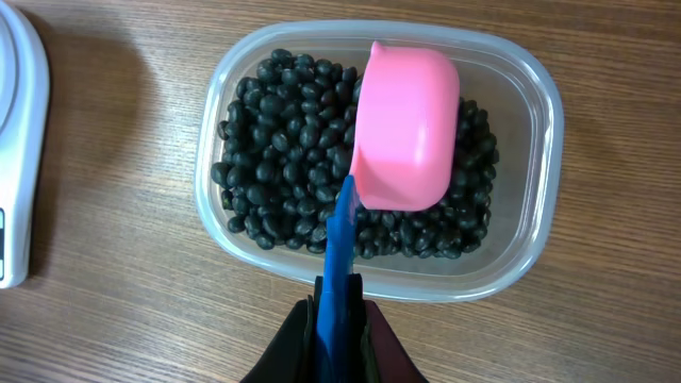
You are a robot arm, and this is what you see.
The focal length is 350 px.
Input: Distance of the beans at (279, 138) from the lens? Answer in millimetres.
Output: Somewhere near 165 millimetres.
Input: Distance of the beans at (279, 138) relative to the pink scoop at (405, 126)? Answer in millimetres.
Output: They're about 67 millimetres apart.
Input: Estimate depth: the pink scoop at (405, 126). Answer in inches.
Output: It's 4.8 inches away.
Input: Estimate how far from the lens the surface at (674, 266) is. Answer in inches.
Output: That's 7.6 inches.
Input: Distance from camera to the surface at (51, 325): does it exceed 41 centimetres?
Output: nope
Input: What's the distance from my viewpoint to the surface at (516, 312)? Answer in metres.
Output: Approximately 0.206 metres.
